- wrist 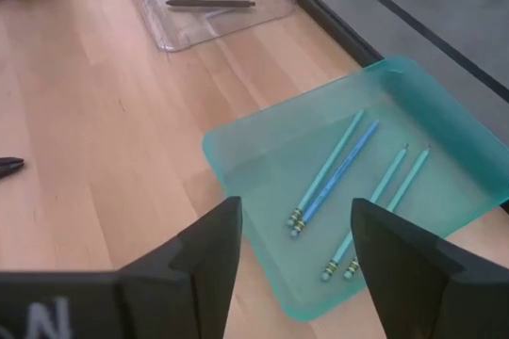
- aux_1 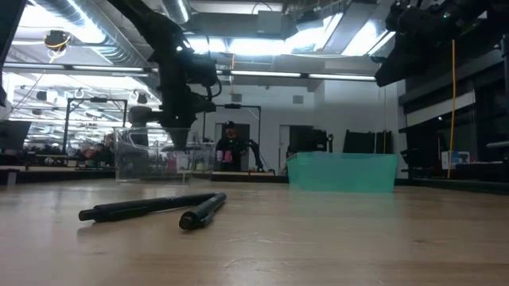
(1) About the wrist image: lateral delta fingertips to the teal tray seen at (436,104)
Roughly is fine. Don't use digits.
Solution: right by eighteen centimetres
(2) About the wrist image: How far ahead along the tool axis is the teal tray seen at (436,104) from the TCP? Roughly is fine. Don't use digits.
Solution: twenty-four centimetres
